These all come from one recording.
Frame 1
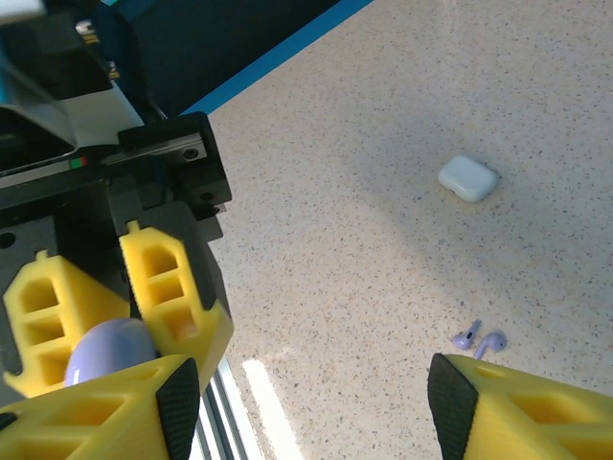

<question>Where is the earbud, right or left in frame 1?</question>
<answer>right</answer>
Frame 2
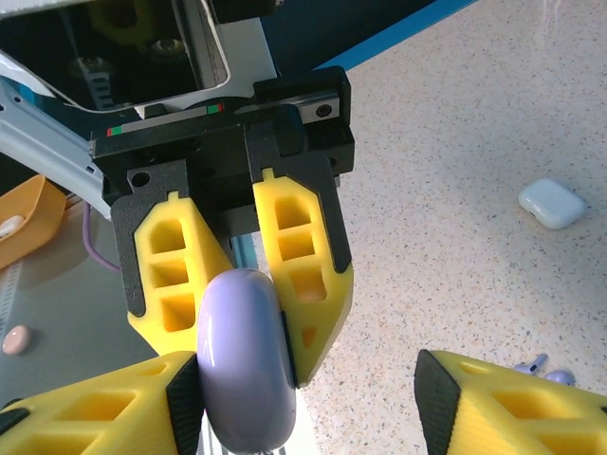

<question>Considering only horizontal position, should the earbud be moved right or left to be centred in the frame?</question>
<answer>left</answer>
